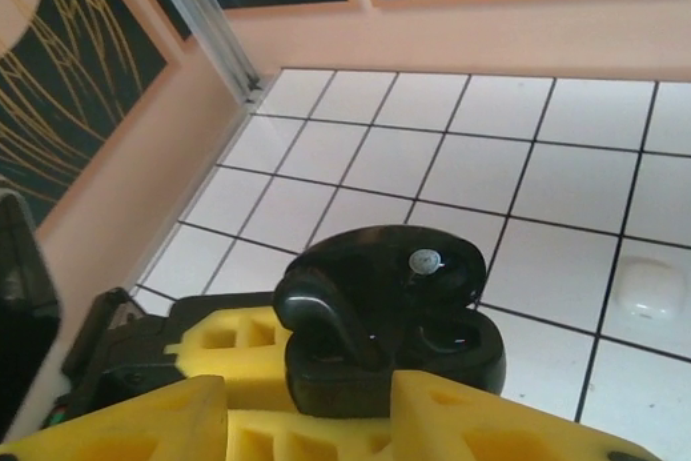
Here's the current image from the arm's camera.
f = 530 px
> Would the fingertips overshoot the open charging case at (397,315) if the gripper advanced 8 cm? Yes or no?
yes
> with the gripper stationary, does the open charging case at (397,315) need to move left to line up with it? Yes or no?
yes
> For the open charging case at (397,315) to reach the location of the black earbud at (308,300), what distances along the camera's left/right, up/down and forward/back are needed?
2.1 cm to the left, then 0.4 cm up, then 0.5 cm back
